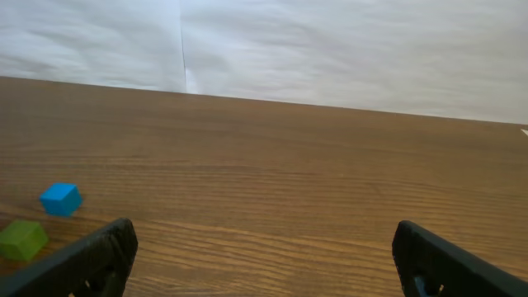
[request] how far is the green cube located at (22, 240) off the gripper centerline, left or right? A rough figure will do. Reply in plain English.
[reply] Best guess: 229mm left.
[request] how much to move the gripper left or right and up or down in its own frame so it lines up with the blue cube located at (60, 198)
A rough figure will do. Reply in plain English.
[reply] It's 229mm left and 115mm down in the gripper's frame.
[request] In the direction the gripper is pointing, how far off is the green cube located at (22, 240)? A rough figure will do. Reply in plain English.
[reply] Looks like 106mm.
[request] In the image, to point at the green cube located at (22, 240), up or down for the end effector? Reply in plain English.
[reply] Should be down.
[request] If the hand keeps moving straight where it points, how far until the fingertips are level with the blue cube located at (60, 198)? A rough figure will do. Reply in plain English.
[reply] It's 162mm.
